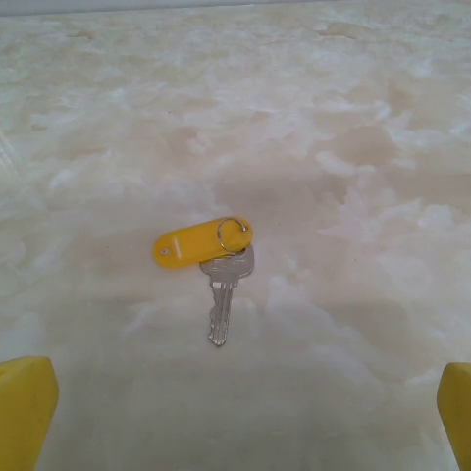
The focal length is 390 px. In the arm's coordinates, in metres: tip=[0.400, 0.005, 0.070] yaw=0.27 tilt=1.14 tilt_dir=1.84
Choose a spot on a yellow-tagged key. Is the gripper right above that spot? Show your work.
Yellow-tagged key: at (203, 242)
Spot straight below the gripper: (246, 434)
Error right in the image ~ -0.021 m
Error up in the image ~ 0.083 m
Image right, in the arm's axes = (cos(yaw), sin(yaw)) = (cos(0.27), sin(0.27)) = (0.964, 0.267)
Image up, in the arm's axes = (-sin(yaw), cos(yaw)) = (-0.267, 0.964)
Move = error right * image right + error up * image up = -0.021 * (0.964, 0.267) + 0.083 * (-0.267, 0.964) = (-0.042, 0.074) m
New position = tip + move = (0.400, 0.005) + (-0.042, 0.074) = (0.358, 0.079) m
Length of the move = sqrt((-0.042)**2 + 0.074**2) = 0.085 m
Lined up (within 0.02 m)? 0.085 >= 0.02, so no
